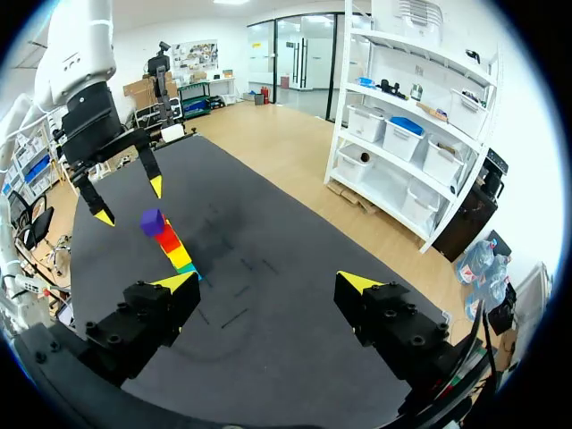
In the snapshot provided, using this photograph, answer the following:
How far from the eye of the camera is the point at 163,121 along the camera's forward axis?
1868 millimetres

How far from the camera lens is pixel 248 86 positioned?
12.317ft

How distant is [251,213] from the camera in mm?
464

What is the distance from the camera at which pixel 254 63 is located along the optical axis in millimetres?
3334

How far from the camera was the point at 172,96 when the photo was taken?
85.40 inches

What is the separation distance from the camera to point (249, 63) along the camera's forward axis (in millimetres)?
3359

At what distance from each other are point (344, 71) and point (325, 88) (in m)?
2.08

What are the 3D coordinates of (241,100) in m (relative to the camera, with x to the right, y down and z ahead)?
(-0.763, -2.548, 3.914)

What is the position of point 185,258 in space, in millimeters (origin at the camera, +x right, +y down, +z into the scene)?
(-147, 84, 282)

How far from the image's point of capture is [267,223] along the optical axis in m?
0.44

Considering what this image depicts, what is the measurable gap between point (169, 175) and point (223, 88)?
12.673ft

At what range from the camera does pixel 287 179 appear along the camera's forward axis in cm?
177.4

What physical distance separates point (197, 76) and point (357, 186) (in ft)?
11.55

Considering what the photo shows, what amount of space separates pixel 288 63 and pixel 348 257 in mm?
3899

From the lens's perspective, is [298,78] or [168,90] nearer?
[168,90]

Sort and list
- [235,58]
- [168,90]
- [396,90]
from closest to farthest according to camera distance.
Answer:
[396,90] < [168,90] < [235,58]

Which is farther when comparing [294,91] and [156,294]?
[294,91]
